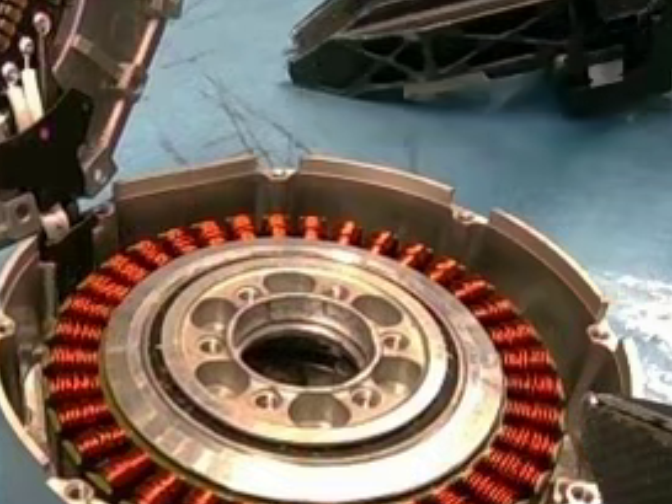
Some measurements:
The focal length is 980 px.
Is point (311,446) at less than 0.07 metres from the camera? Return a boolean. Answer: False
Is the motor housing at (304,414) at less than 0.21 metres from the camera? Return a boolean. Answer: True
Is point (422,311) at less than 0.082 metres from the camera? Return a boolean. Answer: False
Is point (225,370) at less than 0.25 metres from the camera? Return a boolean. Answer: True
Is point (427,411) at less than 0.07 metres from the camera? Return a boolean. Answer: False
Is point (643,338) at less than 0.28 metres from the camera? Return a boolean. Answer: True
